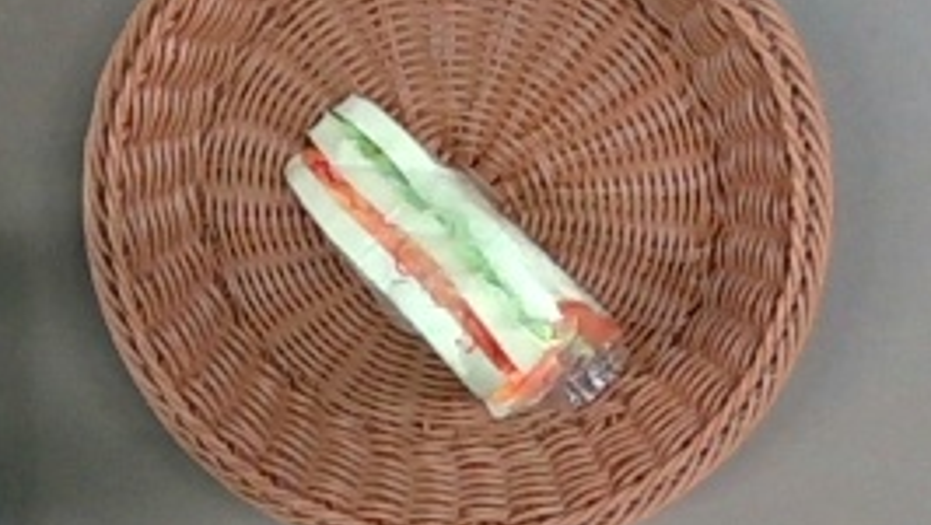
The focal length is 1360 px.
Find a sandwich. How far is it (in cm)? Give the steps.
Position in the image: (453, 260)
Opposite edges: (401, 314), (500, 215)
Span in the image = √((500 - 401)² + (314 - 215)²) = 140 px
Physical span ≈ 5.2 cm
Distance from the camera = focal length × physical span / span in the image = 1360 × 5.2 / 140 = 50.5 cm
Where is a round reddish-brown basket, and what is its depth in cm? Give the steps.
Position in the image: (677, 50)
Opposite edges: (138, 391), (778, 7)
Span in the image = √((778 - 138)² + (391 - 7)²) = 746 px
Physical span ≈ 29.4 cm
Distance from the camera = focal length × physical span / span in the image = 1360 × 29.4 / 746 = 53.6 cm
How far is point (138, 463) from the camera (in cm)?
62.5
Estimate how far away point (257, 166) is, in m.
0.571
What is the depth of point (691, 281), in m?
0.577
